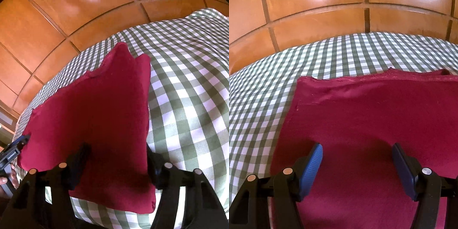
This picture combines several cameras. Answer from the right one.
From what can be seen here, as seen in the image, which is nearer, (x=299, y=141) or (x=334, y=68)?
(x=299, y=141)

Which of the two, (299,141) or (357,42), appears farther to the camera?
(357,42)

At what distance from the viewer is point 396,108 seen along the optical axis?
0.163m

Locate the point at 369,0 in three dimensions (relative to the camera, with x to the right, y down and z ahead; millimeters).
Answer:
(74, -398, 330)

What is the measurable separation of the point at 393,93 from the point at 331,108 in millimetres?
91

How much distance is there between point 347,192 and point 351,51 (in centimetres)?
33.9

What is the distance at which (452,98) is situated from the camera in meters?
0.165

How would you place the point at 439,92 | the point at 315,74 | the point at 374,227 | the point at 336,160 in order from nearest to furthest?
the point at 374,227 → the point at 336,160 → the point at 439,92 → the point at 315,74

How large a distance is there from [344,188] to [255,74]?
17.24 inches

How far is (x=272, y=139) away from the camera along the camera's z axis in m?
0.184

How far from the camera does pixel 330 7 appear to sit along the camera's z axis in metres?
0.349

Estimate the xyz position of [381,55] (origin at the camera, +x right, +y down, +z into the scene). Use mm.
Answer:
(95, -156, 314)

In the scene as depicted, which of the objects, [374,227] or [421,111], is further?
[421,111]

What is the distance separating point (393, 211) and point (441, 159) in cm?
7.6

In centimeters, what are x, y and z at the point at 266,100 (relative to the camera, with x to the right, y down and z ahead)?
(-16.8, -3.0, 25.5)

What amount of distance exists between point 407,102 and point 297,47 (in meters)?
0.425

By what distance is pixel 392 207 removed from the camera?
0.092 meters

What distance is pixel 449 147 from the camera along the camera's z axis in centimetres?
11.7

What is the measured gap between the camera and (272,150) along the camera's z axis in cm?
17.2

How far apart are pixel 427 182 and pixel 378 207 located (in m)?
0.059

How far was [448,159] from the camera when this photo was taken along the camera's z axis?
109mm

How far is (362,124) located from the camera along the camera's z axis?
0.502 ft

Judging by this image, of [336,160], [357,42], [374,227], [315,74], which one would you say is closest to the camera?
[374,227]
